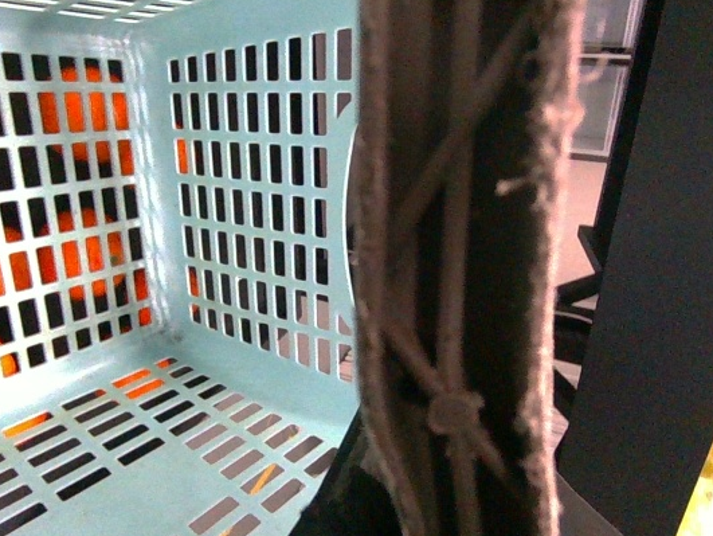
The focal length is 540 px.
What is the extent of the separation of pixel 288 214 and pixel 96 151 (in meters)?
0.12

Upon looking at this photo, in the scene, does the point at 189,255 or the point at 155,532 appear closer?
the point at 155,532

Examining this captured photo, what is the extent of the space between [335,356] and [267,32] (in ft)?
0.56

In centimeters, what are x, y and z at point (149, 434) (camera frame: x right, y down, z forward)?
(-11.1, 8.9, 29.0)

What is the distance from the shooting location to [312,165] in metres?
0.27

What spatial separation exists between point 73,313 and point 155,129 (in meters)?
0.12

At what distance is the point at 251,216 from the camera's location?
0.31m

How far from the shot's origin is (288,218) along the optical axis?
0.948 feet

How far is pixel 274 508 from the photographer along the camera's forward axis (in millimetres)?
251

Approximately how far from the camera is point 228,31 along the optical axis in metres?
0.28

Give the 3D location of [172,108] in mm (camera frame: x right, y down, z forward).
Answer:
(-109, -95, 317)

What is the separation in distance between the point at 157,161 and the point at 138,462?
0.17m

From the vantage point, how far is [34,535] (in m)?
0.23

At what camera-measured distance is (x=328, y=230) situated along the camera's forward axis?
0.28 meters

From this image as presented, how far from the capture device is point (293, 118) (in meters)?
0.27

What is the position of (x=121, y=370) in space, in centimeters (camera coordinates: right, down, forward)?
(-14.7, 6.4, 33.6)

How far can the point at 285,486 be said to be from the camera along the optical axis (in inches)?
10.35

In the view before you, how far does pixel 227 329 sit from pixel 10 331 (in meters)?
0.12

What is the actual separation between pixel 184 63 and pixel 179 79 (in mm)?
12
